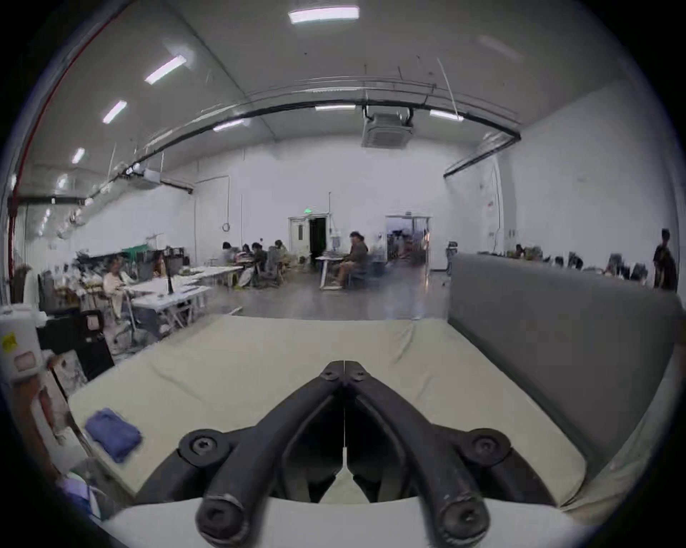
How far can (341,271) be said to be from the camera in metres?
4.637

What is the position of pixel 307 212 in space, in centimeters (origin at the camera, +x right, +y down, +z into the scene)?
(-128.9, -223.4, 709.6)

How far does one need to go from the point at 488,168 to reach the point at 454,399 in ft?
29.015

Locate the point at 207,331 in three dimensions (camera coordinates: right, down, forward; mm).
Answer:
(-941, 403, 1176)

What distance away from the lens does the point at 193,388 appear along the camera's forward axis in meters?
0.607

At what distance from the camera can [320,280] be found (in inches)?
232.18

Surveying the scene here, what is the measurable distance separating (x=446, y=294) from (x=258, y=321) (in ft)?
13.133

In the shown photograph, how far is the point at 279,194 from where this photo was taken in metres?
6.994

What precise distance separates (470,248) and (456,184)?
2.614 m

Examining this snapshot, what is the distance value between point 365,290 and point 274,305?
2.197 meters

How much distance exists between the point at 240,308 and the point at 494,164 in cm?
922.0

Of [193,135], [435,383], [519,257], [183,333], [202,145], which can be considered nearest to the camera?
[435,383]

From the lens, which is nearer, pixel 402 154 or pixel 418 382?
pixel 418 382

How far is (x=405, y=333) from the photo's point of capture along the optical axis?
1215 millimetres

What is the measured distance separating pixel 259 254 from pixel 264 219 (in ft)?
9.795

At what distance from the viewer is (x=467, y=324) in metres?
1.092

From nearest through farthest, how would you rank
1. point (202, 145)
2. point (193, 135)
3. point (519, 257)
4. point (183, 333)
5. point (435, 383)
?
point (435, 383)
point (183, 333)
point (193, 135)
point (519, 257)
point (202, 145)

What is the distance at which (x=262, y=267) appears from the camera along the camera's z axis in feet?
15.658

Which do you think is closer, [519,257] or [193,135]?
[193,135]

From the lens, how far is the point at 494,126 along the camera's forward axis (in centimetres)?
269.9

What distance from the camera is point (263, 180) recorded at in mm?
6910

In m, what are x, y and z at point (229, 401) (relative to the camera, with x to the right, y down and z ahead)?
(-0.427, 0.482, 0.591)

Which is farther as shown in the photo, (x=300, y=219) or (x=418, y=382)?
(x=300, y=219)
